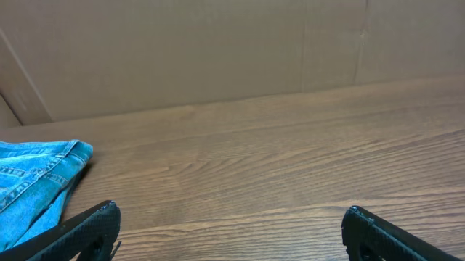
Estimate how far the jeans at (35,187) sits to the left or right of the gripper tips. [millimeters]
Answer:
260 mm left or so.
After going 300 mm forward, am I still short of the jeans at (35,187)?
Answer:
No.
